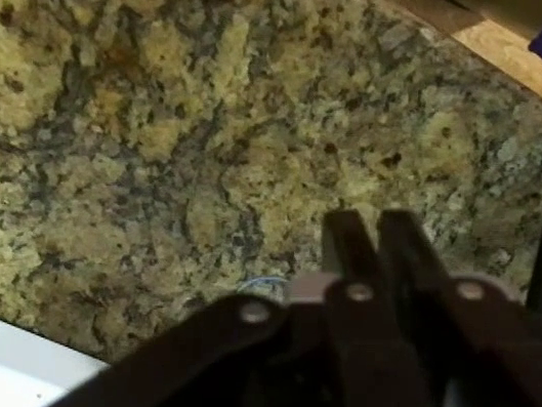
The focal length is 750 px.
How far off is pixel (90, 22) from whoever took this picture? Tell me briefly.
Depth: 32.2cm.

How far off is pixel (478, 31) from whoever took this picture? Tell me briefly.
Depth: 125.0cm.

How far off is pixel (492, 227) from whoever took this picture? Tell me briefly.
Depth: 39.9cm.

How far off is pixel (211, 350) from whoever took this picture? Tell me briefly.
Depth: 11.1cm.

